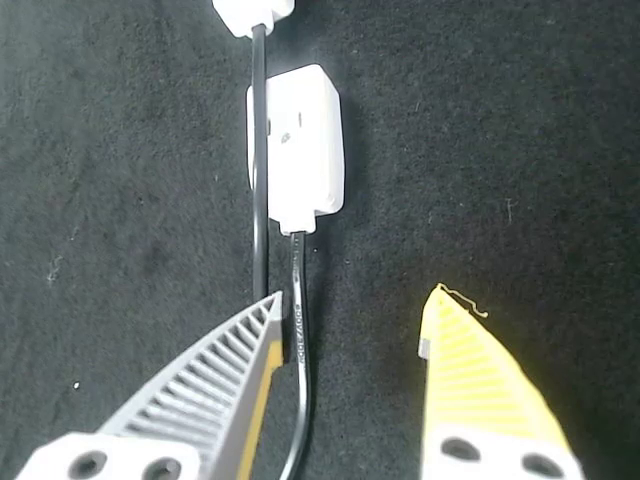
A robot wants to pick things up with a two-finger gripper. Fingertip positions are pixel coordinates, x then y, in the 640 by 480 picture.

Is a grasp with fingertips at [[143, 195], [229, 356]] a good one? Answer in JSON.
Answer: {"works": false, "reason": "misses"}

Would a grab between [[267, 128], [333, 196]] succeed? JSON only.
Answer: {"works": false, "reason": "too_narrow"}

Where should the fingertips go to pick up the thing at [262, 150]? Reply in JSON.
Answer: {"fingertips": [[239, 230], [378, 208]]}

